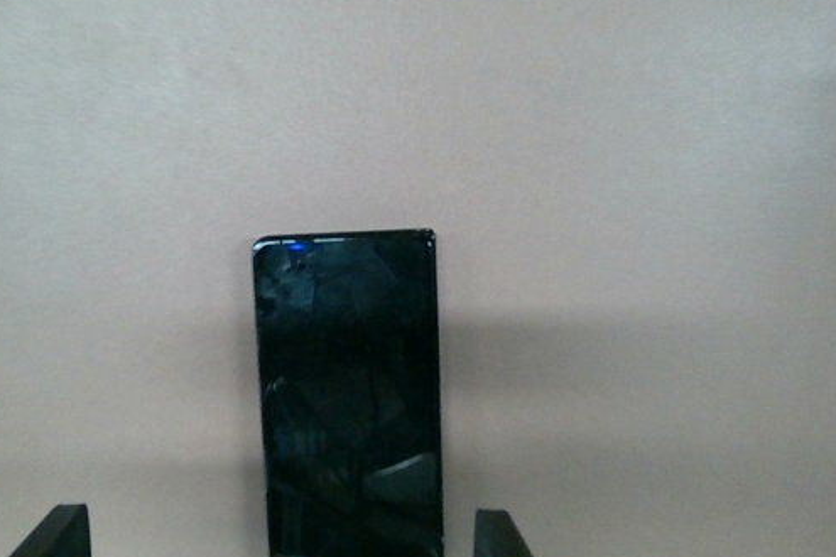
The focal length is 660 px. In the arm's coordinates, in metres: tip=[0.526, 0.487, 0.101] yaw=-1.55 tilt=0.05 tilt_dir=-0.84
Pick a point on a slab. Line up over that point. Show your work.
Slab: pixel (348, 421)
Where the gripper would land: (293, 425)
Gap right in the picture ≈ 0.022 m
Gap up in the picture ≈ 0.001 m
Picture right, in the arm's axes = (cos(yaw), sin(yaw)) = (cos(-1.55), sin(-1.55)) = (0.021, -1.000)
Picture up, in the arm's axes = (-sin(yaw), cos(yaw)) = (1.000, 0.021)
Move = gap right × picture right + gap up × picture up = 0.022 × (0.021, -1.000) + 0.001 × (1.000, 0.021) = (0.001, -0.022) m
New position = tip + move = (0.526, 0.487) + (0.001, -0.022) = (0.527, 0.465) m
Distance to move = √(0.001² + (-0.022)²) = 0.022 m
Lined up before the move (within 0.02 m)? 0.022 ≥ 0.02, so no
